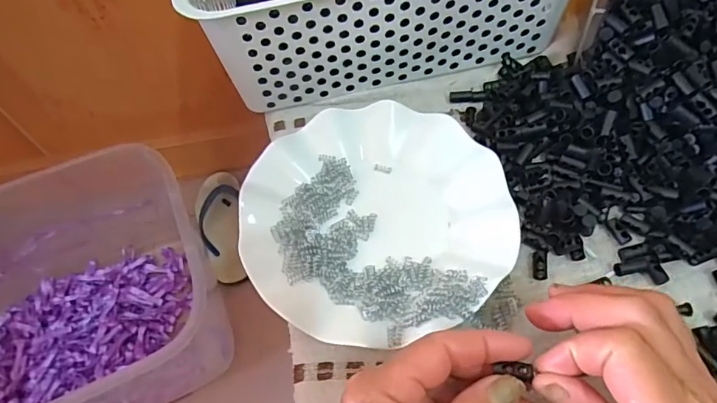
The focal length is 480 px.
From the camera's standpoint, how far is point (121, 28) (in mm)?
666

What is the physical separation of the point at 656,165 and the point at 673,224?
0.149 ft

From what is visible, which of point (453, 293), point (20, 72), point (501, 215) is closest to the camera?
point (453, 293)

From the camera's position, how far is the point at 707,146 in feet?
1.079

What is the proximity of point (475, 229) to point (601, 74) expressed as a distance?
5.67 inches

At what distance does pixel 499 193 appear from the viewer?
0.337 metres

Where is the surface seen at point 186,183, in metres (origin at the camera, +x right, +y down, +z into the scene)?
(-0.347, -0.037, 0.978)

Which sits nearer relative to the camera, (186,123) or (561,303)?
(561,303)

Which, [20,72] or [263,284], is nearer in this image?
[263,284]

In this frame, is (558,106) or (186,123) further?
(186,123)

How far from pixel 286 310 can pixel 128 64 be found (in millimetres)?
565

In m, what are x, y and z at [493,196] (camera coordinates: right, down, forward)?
(0.095, -0.003, 0.338)

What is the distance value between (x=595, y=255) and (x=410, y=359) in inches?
6.77

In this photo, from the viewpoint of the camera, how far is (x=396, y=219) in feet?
1.150

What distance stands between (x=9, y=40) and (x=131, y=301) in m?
0.432

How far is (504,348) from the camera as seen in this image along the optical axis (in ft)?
0.780

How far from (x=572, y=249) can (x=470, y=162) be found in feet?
0.299

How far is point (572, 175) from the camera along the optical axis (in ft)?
1.141

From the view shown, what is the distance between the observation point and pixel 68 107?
2.459 ft

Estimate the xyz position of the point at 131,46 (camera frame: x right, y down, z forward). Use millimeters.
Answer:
(-322, -221, 686)

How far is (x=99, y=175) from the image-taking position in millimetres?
899

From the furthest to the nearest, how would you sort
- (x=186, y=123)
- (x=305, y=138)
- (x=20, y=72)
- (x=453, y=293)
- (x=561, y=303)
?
(x=186, y=123)
(x=20, y=72)
(x=305, y=138)
(x=453, y=293)
(x=561, y=303)

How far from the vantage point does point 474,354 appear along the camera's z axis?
233mm
